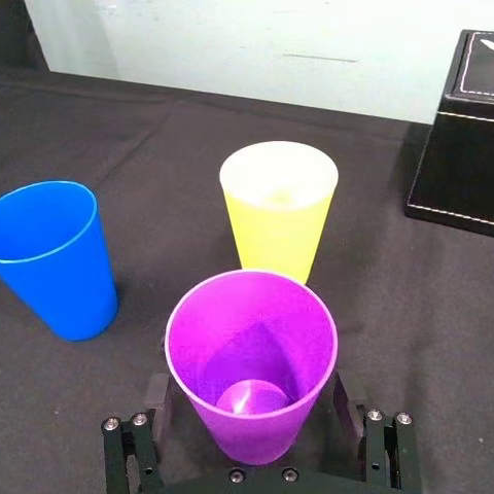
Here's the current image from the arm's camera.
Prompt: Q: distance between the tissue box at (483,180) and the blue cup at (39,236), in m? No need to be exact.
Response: Approximately 0.28 m.

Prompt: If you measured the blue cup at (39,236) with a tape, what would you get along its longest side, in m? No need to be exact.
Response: Looks like 0.09 m.

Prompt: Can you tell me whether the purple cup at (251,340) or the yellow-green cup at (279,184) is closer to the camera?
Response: Pretty sure it's the purple cup.

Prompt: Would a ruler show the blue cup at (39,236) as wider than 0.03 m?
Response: yep

